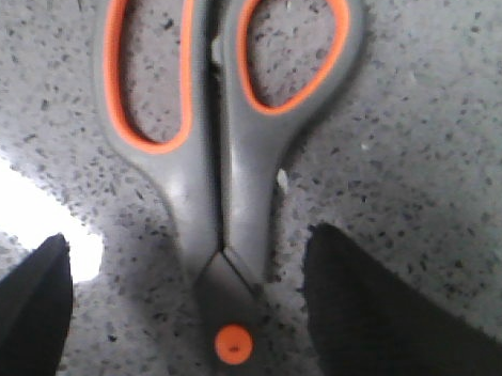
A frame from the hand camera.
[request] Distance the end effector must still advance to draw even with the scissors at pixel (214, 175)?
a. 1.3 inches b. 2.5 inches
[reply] a.
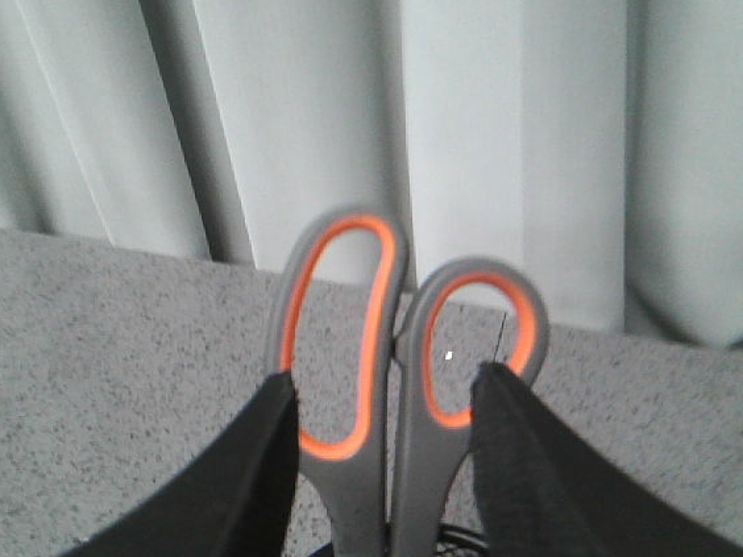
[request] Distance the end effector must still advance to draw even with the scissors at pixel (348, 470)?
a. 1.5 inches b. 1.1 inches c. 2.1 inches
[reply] a.
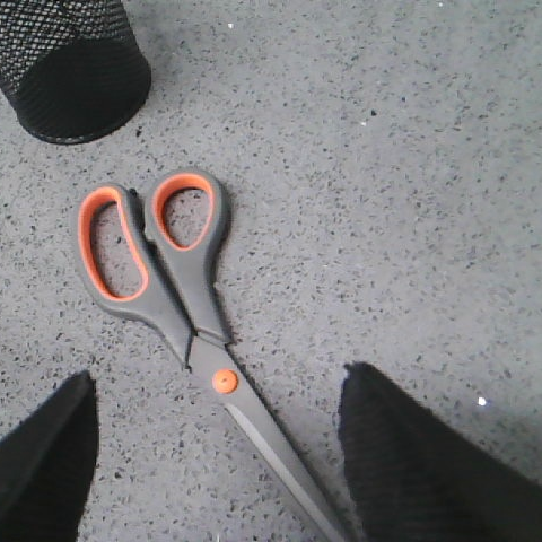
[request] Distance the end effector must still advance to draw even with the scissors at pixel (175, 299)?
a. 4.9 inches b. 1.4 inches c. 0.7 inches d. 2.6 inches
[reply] a.
